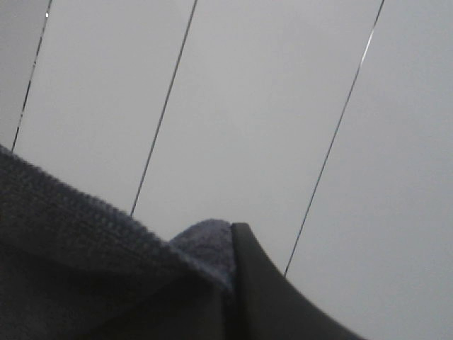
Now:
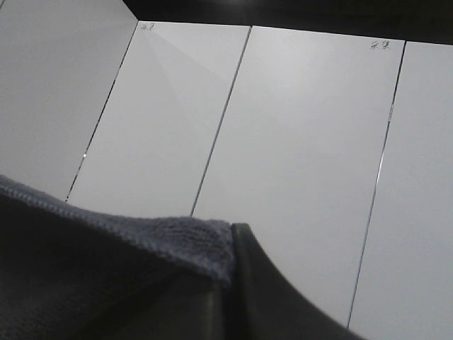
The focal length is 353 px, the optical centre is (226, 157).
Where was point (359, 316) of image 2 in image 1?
[325, 187]
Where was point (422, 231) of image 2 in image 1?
[397, 114]
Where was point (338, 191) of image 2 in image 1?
[323, 70]
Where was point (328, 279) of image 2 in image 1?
[301, 155]
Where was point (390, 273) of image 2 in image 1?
[359, 151]
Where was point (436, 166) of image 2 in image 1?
[426, 48]
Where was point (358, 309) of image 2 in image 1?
[325, 181]
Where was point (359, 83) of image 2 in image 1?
out of view
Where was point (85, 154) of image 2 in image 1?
[46, 11]
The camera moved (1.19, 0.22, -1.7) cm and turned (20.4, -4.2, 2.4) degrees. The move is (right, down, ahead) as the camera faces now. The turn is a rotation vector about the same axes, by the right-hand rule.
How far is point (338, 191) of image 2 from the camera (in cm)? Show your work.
Same point in image 1: (323, 70)
Lens distortion: small
With the camera's turn undone = (323, 70) rotated by (-20.4, 4.2, -2.4) degrees = (348, 193)
Parallax in x = 348 − 338 = 10 px
Pixels from centre = 348 − 226 = 122 px
Depth = (focal length × move right − pixels from centre × move ahead) ÷ parallax = (353 × 1.19 − 122 × (-1.7)) ÷ 10 = (420.07 − (-207.4)) ÷ 10 = 627.47 ÷ 10 = 62.7 cm
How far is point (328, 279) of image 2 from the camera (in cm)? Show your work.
Same point in image 1: (301, 155)
Lens distortion: small
With the camera's turn undone = (301, 155) rotated by (-20.4, 4.2, -2.4) degrees = (337, 283)
Parallax in x = 337 − 328 = 9 px, too small to triangulate
Estimated depth ≈ 59.1 cm
